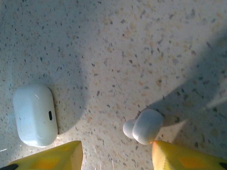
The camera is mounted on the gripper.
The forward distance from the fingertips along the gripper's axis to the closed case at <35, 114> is 1.5 inches.
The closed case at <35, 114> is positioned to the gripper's left.
